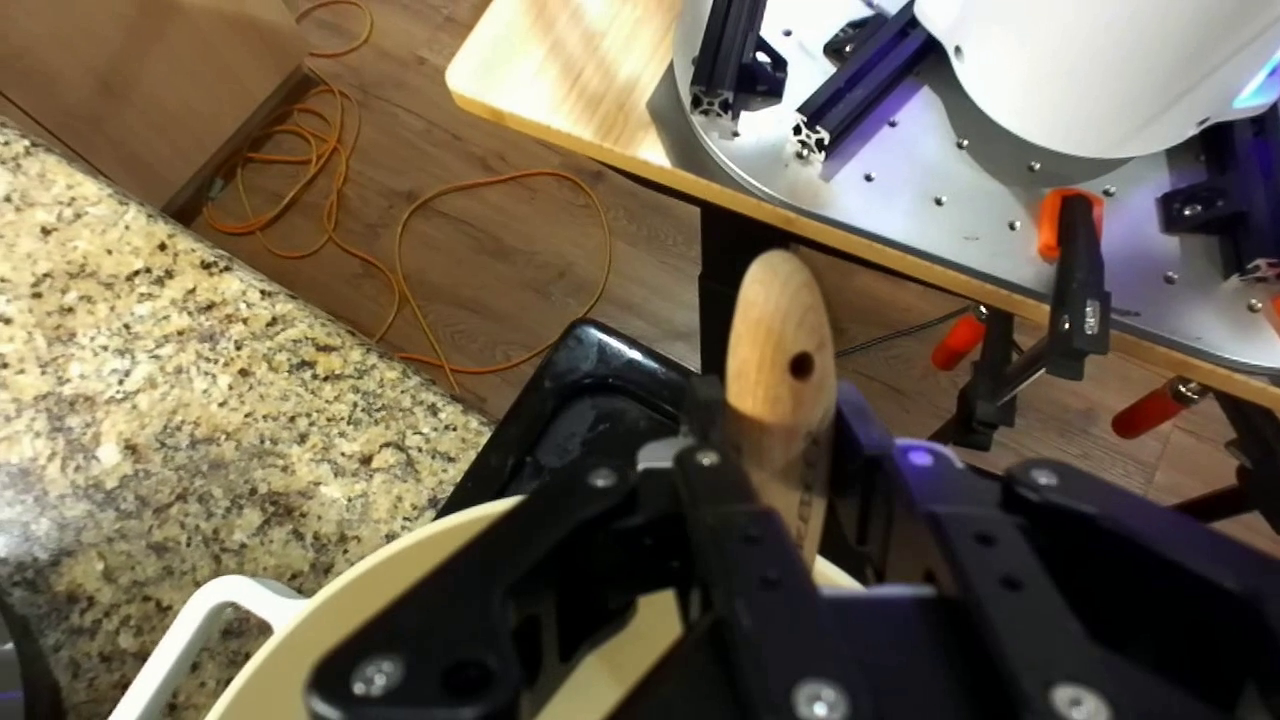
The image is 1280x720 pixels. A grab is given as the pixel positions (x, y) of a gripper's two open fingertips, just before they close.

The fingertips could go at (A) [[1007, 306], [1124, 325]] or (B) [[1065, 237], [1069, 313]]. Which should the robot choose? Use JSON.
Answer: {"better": "A", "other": "too_narrow"}

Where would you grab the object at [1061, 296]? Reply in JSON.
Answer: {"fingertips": [[1017, 282], [1116, 301]]}

